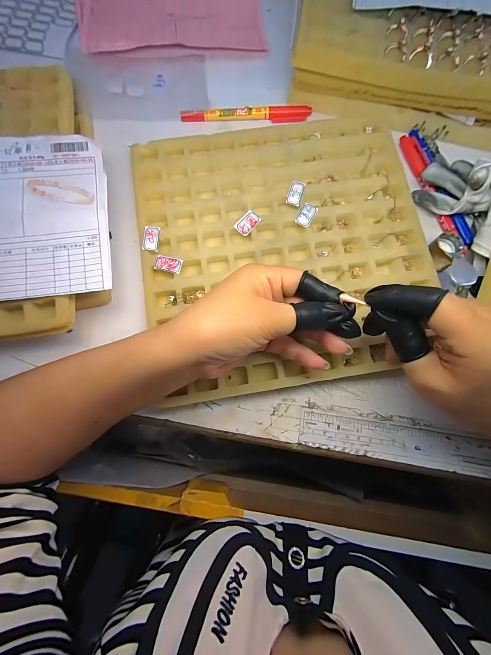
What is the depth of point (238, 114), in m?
0.29
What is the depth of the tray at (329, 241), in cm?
25.7
